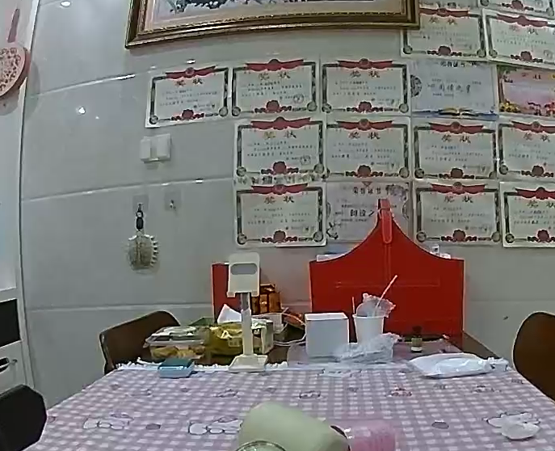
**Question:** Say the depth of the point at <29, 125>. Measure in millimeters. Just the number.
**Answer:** 1656

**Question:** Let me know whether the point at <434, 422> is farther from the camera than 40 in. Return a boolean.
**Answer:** false

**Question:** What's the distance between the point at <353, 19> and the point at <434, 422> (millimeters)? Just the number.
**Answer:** 1264

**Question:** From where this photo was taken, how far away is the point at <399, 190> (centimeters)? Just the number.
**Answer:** 145.5

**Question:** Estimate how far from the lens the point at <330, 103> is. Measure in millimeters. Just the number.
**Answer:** 1497

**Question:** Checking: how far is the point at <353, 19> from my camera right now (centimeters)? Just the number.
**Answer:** 148.1

